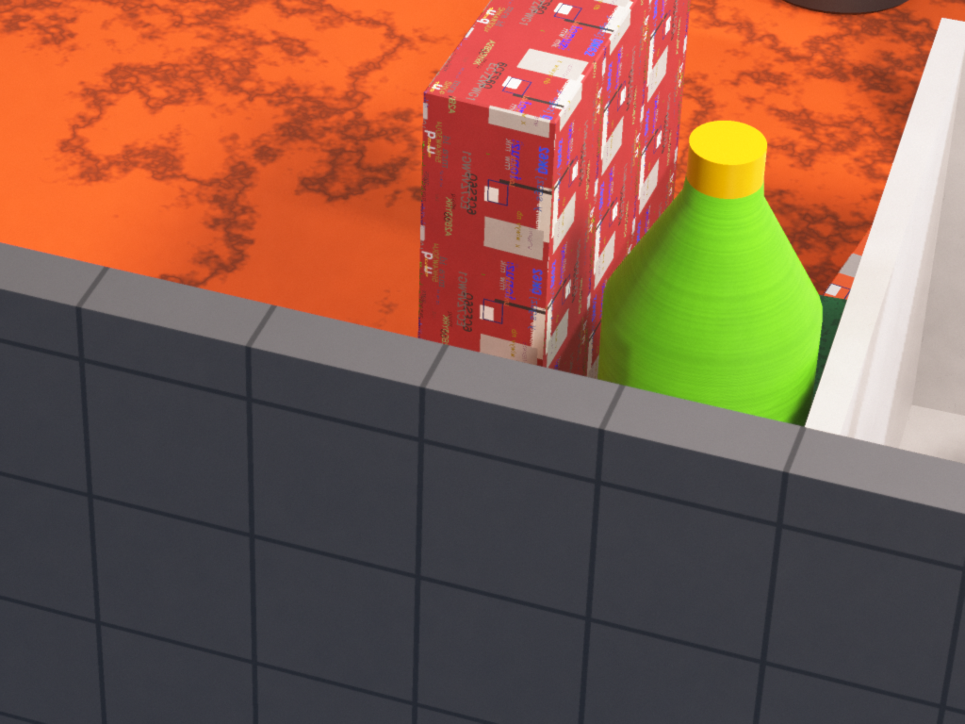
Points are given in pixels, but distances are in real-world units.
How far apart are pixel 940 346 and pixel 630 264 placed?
349 mm

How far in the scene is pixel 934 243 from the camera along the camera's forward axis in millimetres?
1502

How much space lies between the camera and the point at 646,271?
123.0cm

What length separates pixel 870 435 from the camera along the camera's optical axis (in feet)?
4.46

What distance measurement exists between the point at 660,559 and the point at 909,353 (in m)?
0.65

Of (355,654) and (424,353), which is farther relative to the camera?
(355,654)

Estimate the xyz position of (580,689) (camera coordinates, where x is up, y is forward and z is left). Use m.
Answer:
(-0.094, 0.906, -0.028)

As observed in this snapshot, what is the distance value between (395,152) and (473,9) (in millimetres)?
156

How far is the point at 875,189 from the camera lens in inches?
68.12

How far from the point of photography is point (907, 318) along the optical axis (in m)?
1.43

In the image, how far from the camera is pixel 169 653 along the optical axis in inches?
37.53

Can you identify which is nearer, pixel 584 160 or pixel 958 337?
pixel 584 160

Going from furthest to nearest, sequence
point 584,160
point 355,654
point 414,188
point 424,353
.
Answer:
point 414,188, point 584,160, point 355,654, point 424,353

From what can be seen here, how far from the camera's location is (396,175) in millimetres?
1726

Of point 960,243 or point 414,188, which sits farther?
point 414,188

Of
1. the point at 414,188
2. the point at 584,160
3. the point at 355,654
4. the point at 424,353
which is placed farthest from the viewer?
the point at 414,188

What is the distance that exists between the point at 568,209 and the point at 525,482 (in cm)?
44.2

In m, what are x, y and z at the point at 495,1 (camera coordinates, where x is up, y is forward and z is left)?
(0.151, 1.312, -0.005)

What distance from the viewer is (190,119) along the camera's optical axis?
5.784 feet

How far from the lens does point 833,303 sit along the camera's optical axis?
5.175 feet

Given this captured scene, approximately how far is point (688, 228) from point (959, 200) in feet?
1.03

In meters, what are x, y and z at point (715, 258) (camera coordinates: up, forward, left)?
(0.040, 1.213, -0.090)

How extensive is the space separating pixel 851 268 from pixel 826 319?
66mm
